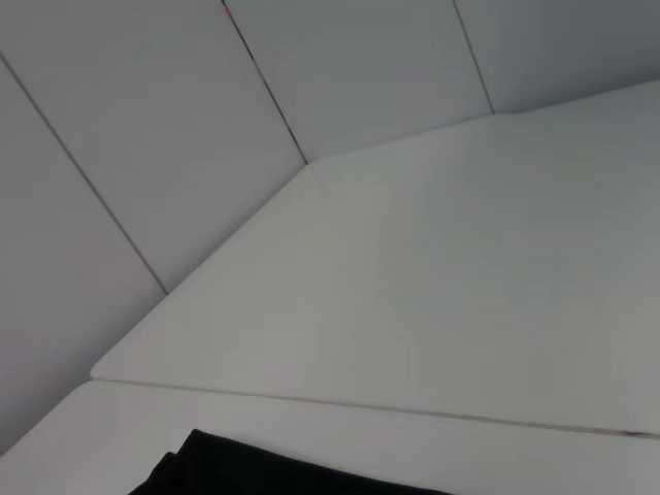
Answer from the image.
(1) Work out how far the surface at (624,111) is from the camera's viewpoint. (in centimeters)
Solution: 75.8 cm.
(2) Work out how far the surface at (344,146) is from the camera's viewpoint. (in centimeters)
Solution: 112.4 cm.
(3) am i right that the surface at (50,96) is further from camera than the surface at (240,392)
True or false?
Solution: True.
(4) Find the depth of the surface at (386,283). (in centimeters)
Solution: 67.5 cm.
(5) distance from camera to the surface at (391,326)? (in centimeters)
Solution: 60.0 cm.
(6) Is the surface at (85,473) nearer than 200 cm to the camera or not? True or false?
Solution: True.
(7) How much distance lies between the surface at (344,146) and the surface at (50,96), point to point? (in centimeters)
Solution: 48.5 cm.
